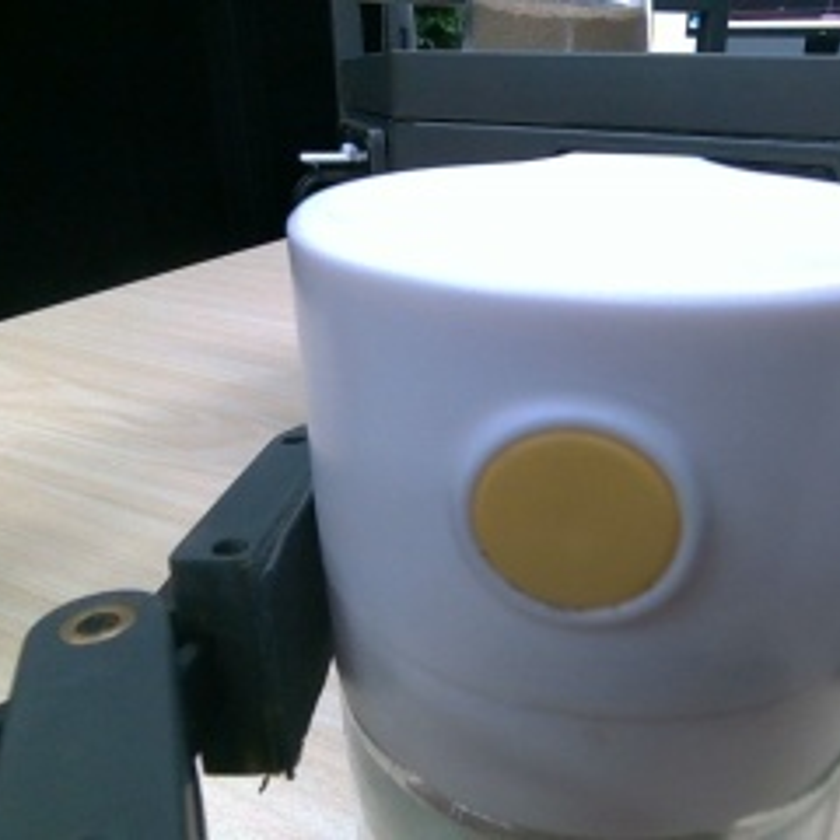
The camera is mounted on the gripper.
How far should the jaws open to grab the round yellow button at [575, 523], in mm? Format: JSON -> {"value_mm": 15}
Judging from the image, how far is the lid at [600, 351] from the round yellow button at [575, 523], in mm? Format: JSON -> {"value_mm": 13}
